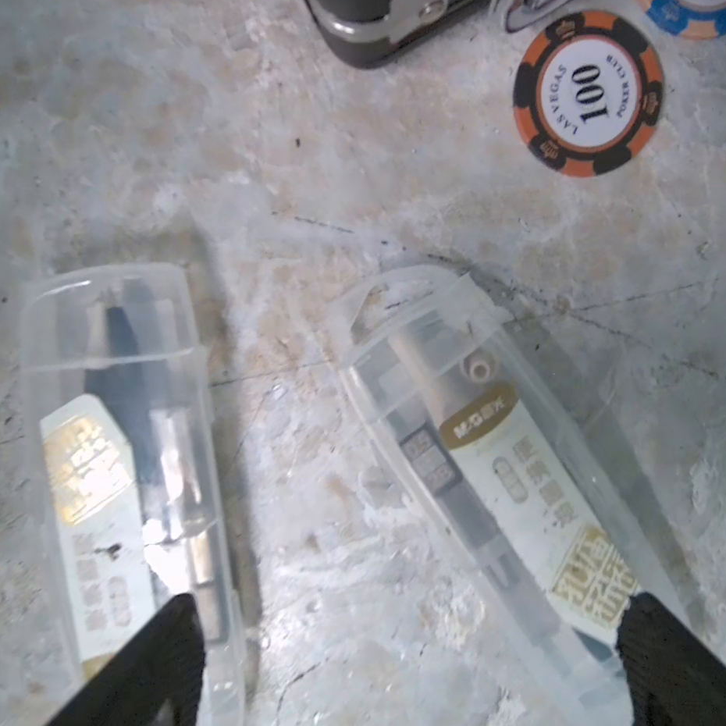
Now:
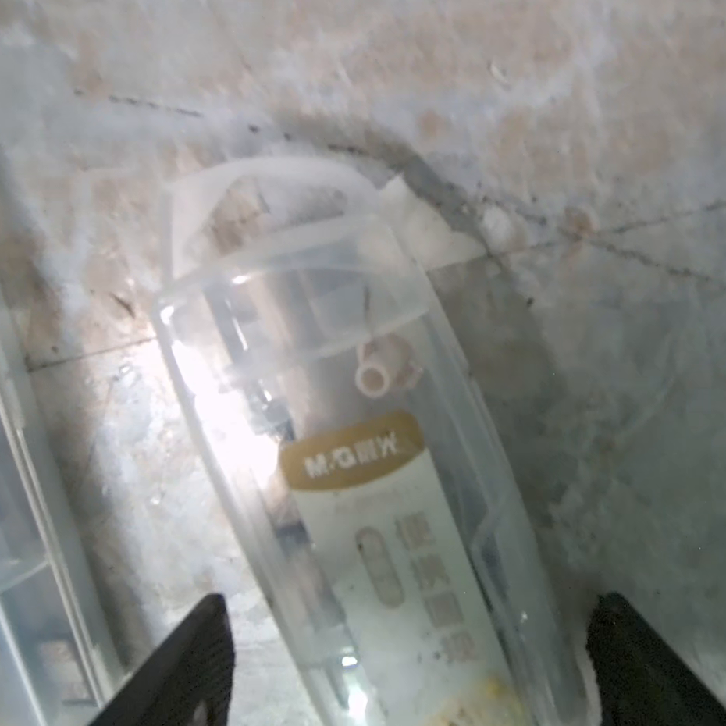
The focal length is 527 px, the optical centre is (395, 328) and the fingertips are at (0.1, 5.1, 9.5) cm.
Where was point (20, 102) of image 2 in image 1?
[233, 215]
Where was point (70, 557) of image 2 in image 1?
[223, 522]
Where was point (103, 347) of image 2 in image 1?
[262, 372]
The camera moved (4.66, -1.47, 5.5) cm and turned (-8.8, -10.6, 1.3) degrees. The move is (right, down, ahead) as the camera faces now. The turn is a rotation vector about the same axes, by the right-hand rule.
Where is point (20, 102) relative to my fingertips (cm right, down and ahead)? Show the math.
Match in image 1: (233, 215)
Lens distortion: small
Corrected for the turn = (233, 215) rotated by (8.8, 10.6, -1.3) degrees = (327, 136)
Parallax in x = 327 − 20 = 307 px
Pixels from centre = 327 − 395 = -68 px
Depth = (focal length × move right − pixels from centre × move ahead) / parallax = (527 × 4.66 − (-68) × 5.5) / 307 = (2455.82 − (-374)) / 307 = 2829.82 / 307 = 9.2 cm
Right of the camera ≈ -6.6 cm
Down from the camera ≈ -3.7 cm
Offset = (right, down, depth) − fingertips = (-6.6, -3.7, 9.2) − (0.1, 5.1, 9.5) = (-6.7, -8.8, -0.3) cm
Between the fingers? no
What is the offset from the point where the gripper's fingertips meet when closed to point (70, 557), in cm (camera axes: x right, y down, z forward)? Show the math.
Match in image 1: (223, 522)
Lens distortion: small
Corrected for the turn = (223, 522) rotated by (8.8, 10.6, -1.3) degrees = (334, 431)
Parallax in x = 334 − 70 = 264 px
Pixels from centre = 334 − 395 = -61 px
Depth = (focal length × move right − pixels from centre × move ahead) / parallax = (527 × 4.66 − (-61) × 5.5) / 264 = (2455.82 − (-335.5)) / 264 = 2791.32 / 264 = 10.6 cm
Right of the camera ≈ -6.6 cm
Down from the camera ≈ 4.3 cm
Offset = (right, down, depth) − fingertips = (-6.6, 4.3, 10.6) − (0.1, 5.1, 9.5) = (-6.7, -0.8, 1.1) cm
Between the fingers? no
